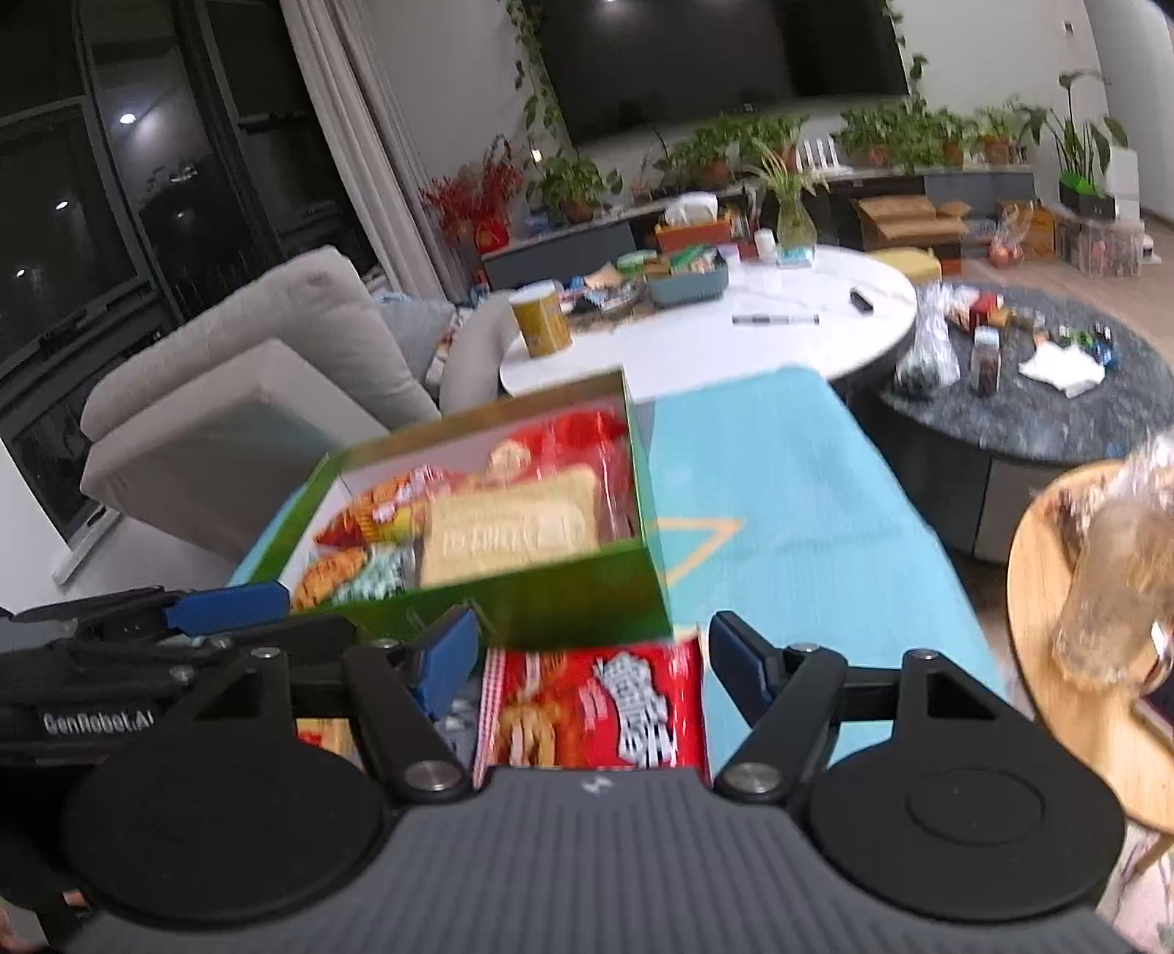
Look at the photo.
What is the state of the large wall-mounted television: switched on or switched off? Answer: Switched off
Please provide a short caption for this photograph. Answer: Gripper near packaged snacks in a living room
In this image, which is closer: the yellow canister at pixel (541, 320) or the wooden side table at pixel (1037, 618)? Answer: The wooden side table is nearer.
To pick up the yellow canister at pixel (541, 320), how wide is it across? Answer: 82 millimeters wide.
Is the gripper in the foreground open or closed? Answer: The gripper is open.
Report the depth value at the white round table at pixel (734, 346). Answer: About 752 millimeters from the camera.
